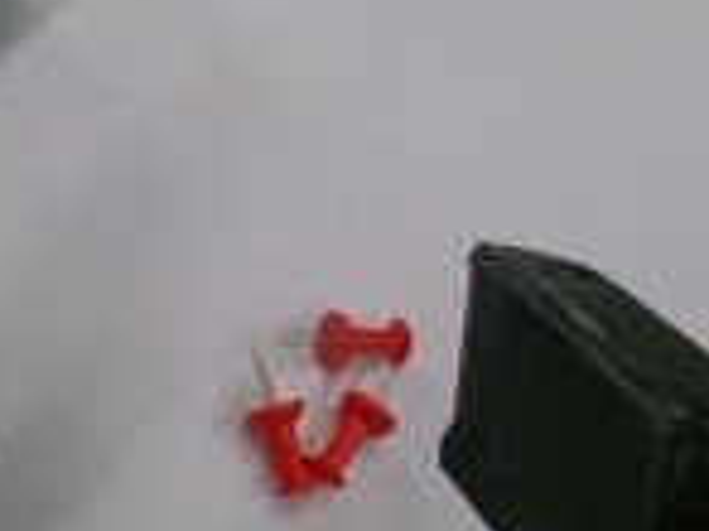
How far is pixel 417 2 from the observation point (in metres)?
0.201

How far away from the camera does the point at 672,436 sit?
0.255 ft

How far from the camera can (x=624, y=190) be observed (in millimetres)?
204

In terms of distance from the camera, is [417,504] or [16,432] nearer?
[16,432]

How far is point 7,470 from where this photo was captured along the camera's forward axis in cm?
13.4

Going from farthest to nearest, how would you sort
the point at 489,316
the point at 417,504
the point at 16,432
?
the point at 417,504
the point at 16,432
the point at 489,316

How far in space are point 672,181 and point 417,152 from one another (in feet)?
0.171

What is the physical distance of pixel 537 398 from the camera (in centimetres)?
9.3

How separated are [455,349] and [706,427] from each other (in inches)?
3.81

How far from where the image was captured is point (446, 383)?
6.72 inches

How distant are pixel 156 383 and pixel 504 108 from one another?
8.6cm

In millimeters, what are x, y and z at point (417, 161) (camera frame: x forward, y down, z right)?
(186, -18, 10)

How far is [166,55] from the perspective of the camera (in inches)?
6.80

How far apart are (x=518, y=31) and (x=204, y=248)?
82mm

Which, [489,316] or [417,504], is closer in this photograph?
[489,316]

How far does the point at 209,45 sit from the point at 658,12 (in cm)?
9.8

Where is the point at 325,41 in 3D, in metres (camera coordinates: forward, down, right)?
(0.188, -0.039, -0.006)

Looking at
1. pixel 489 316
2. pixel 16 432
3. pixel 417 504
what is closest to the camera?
pixel 489 316

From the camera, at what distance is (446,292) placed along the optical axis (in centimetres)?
17.8

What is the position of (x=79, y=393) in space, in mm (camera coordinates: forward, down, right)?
(143, 18, -39)

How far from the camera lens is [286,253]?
6.60 inches

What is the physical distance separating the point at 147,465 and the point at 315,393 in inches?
1.15
